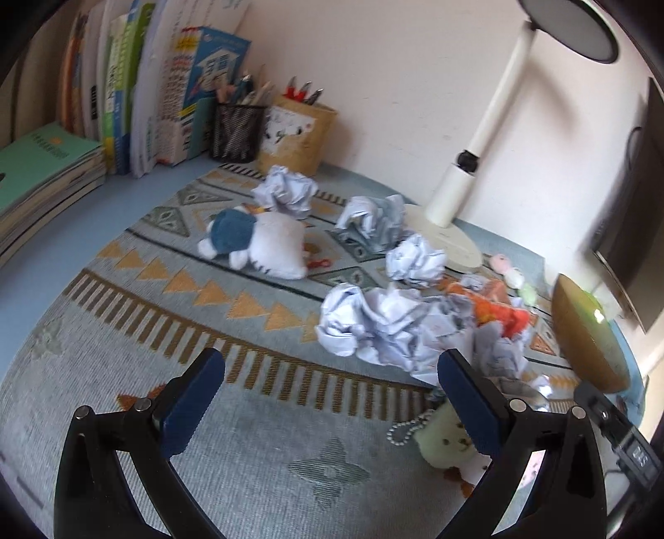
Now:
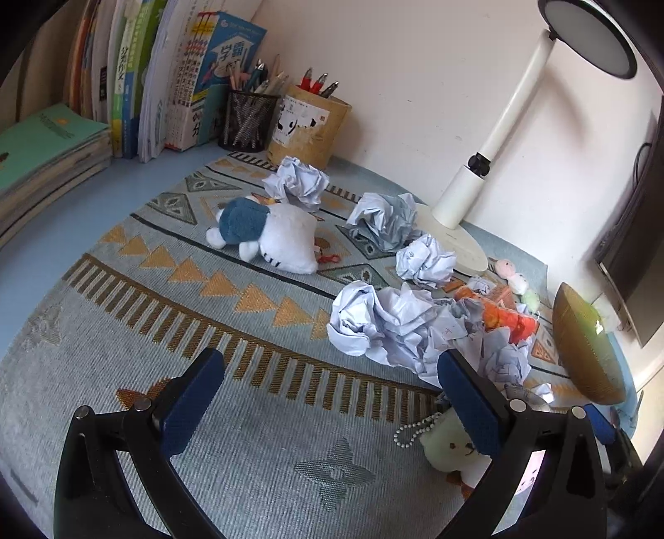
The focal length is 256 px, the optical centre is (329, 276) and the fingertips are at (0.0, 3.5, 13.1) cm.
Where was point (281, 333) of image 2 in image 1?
[273, 337]
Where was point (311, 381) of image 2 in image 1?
[302, 382]
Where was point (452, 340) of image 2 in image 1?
[442, 336]
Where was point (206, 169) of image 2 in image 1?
[197, 182]
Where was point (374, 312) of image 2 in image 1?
[362, 313]
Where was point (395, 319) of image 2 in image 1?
[382, 318]
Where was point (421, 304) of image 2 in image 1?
[408, 303]
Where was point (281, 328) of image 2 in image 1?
[272, 332]
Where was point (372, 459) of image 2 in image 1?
[365, 458]
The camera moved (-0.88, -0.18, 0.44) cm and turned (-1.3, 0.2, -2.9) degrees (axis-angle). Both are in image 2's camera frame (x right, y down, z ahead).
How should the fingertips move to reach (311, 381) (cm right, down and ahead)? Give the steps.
Match in image 1: (302, 382)
Lens distortion: small
Without the rotation = (302, 382) rotated by (1.3, -0.2, 2.9) degrees = (296, 374)
Disparity in x = 296 - 311 = -15 px
Pixels from centre = 296 - 329 = -33 px
Depth = (focal length * move right - pixels from centre * move ahead) / disparity = (256 * (-0.88) - (-33) * 0.44) / (-15) = (-225.28 - (-14.52)) / (-15) = -210.76 / (-15) = 14.1 cm
Right of the camera ≈ -1.1 cm
Down from the camera ≈ 6.1 cm
From the fingertips = (right, down, depth) - fingertips = (-1.1, 6.1, 14.1) - (0.0, 3.5, 13.1) = (-1.1, 2.6, 1.0) cm
Between the fingers? no
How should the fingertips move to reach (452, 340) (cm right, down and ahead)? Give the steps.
Match in image 1: (442, 336)
Lens distortion: too large to triangulate
Estimated depth ≈ 14.8 cm
Right of the camera ≈ 8.0 cm
Down from the camera ≈ 4.1 cm
From the fingertips = (right, down, depth) - fingertips = (8.0, 4.1, 14.8) - (0.0, 3.5, 13.1) = (8.0, 0.6, 1.7) cm
Between the fingers? no
